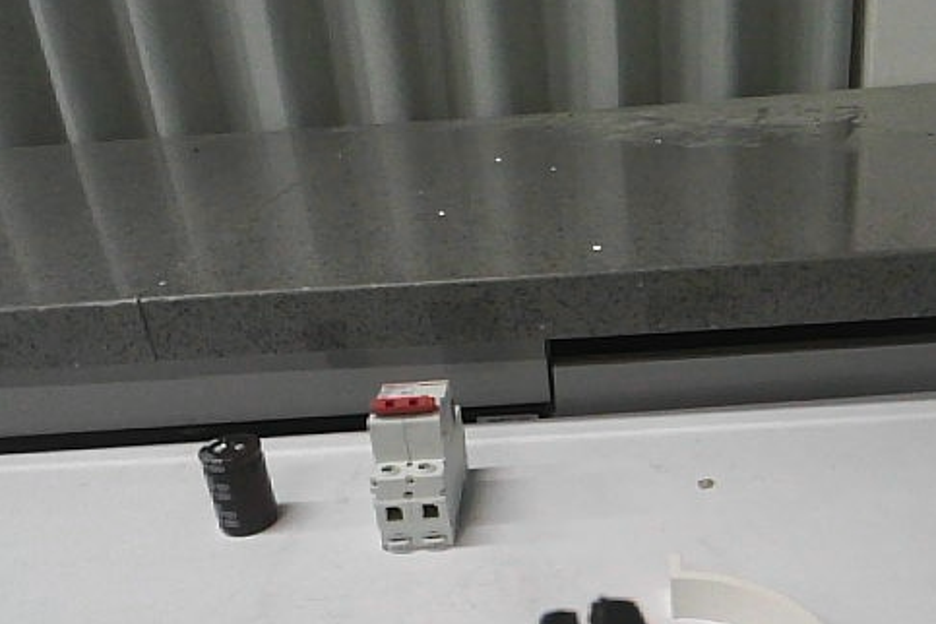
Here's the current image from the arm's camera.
* **depth to the black cylinder at (235, 471):** 48.0 centimetres
* **the black cylinder at (235, 471) span:** 5.2 centimetres
